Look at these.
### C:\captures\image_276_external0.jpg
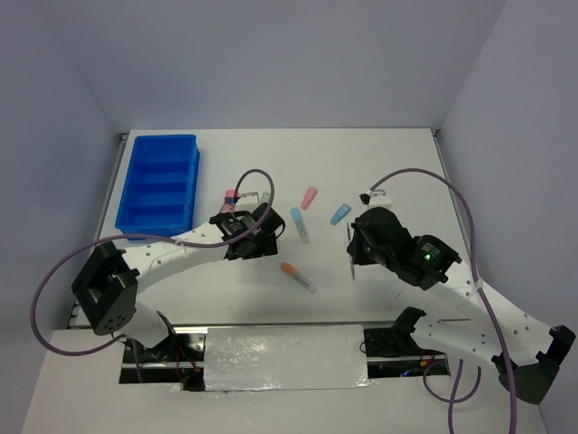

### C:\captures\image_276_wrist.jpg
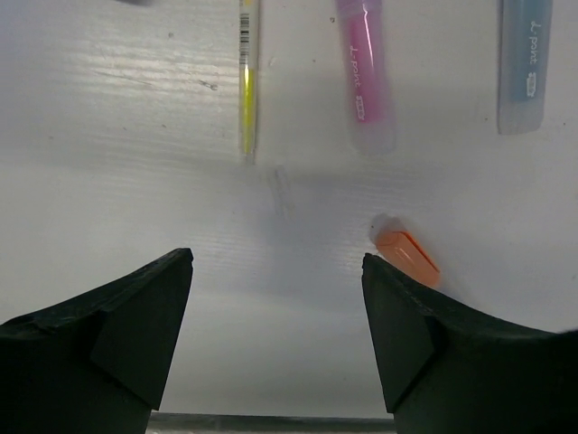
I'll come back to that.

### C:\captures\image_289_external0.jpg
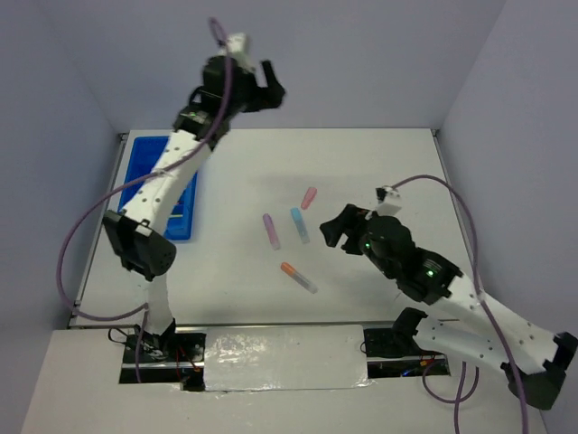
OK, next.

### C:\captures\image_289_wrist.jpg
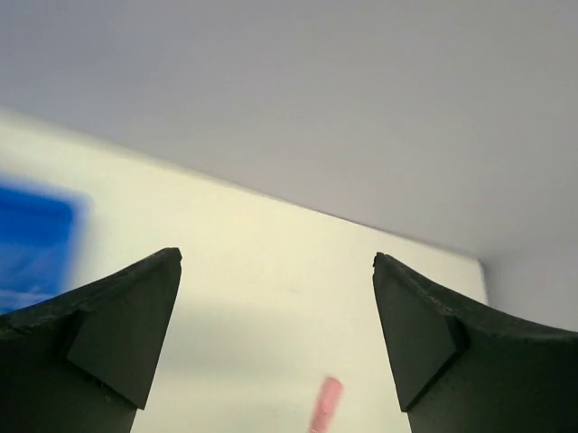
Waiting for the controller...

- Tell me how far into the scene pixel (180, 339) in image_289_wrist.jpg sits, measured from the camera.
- 435 mm
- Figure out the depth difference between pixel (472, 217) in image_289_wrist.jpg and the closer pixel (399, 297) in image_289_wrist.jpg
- 461 mm
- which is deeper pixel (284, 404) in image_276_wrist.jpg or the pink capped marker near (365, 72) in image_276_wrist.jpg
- pixel (284, 404) in image_276_wrist.jpg
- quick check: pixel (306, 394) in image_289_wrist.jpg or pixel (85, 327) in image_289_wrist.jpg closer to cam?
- pixel (85, 327) in image_289_wrist.jpg
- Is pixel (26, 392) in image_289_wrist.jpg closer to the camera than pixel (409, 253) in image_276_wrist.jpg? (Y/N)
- Y
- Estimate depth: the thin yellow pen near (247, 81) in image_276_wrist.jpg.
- 195 mm
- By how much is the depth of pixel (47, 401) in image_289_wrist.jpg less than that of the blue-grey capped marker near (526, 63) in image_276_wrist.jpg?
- 122 mm
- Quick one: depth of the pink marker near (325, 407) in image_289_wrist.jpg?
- 511 mm
